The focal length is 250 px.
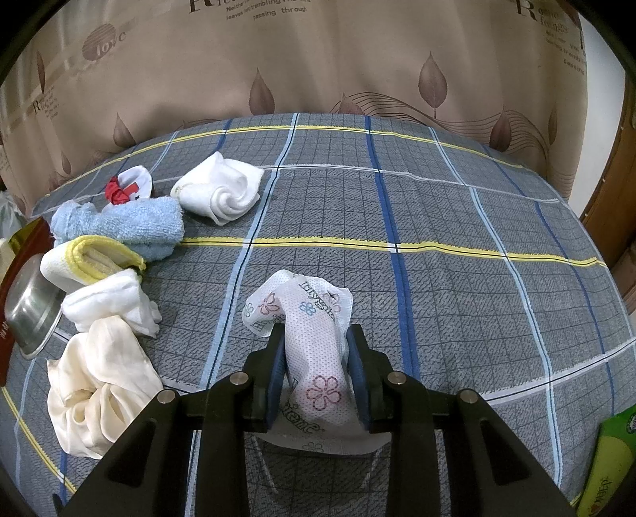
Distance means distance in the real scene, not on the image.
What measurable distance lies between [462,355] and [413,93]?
36.4 centimetres

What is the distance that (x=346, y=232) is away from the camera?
0.176 metres

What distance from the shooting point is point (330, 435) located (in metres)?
0.092

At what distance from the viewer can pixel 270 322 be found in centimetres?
11.8

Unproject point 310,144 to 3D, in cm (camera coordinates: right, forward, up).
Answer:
(-0.8, 27.2, 15.2)

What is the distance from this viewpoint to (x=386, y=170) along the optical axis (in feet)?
0.768

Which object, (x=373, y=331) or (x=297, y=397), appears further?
(x=373, y=331)

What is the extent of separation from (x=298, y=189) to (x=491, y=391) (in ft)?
0.696

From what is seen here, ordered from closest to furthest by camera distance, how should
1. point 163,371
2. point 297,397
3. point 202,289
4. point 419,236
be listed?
1. point 297,397
2. point 163,371
3. point 202,289
4. point 419,236

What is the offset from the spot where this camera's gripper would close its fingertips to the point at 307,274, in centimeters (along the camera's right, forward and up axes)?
(-0.6, 2.3, 3.3)

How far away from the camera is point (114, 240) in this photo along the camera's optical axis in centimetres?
11.2

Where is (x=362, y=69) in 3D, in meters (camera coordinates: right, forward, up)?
(0.065, 0.260, 0.286)

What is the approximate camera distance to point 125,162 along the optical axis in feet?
1.005

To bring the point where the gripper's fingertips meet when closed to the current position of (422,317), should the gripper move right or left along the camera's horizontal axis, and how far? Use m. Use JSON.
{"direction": "right", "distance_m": 0.060}

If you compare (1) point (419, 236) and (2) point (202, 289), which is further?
(1) point (419, 236)

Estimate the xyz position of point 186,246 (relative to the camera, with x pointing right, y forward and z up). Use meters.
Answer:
(-0.102, 0.172, 0.018)

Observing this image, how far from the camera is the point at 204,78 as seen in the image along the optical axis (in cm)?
26.3

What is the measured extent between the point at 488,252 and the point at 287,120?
0.306 metres

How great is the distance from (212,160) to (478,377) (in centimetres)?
26.2

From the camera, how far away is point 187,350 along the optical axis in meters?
0.120

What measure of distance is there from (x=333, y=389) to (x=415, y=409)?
0.035 m

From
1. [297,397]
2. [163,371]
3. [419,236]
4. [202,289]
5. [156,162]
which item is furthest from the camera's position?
[156,162]

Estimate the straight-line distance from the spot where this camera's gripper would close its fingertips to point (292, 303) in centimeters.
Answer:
3.2

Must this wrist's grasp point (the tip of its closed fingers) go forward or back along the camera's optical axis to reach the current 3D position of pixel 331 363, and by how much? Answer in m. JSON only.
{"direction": "back", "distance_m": 0.036}

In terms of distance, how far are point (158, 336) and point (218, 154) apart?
16.8 centimetres

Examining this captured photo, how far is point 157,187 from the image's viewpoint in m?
0.240

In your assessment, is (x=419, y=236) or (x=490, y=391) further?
(x=419, y=236)
